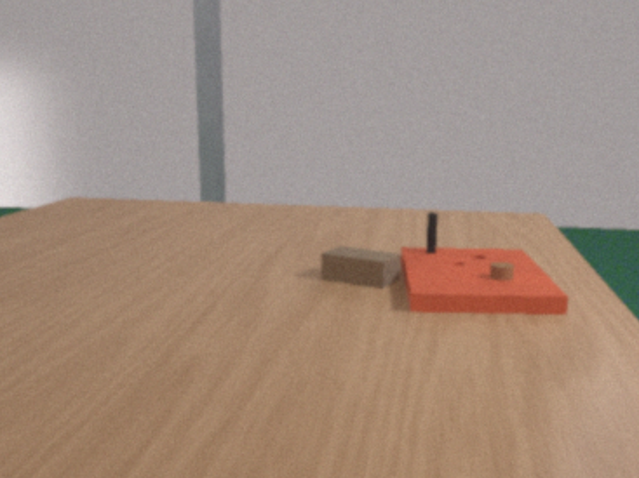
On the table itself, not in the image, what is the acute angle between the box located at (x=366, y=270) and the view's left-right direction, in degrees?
around 31°
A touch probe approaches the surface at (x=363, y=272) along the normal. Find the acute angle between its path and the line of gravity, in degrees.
around 90°
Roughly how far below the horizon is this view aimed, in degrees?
around 12°
